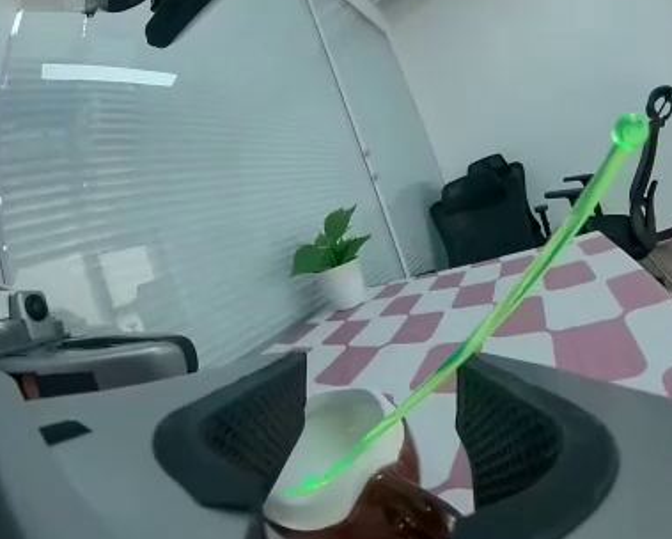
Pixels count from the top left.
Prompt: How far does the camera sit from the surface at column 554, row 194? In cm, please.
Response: 97cm

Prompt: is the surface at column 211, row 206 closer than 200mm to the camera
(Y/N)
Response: N

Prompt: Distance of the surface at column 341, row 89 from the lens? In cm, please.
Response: 99cm

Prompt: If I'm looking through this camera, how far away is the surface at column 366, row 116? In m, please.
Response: 1.10m

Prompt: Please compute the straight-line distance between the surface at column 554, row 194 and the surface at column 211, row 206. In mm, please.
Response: 1369mm

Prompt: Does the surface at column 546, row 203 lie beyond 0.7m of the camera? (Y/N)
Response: Y

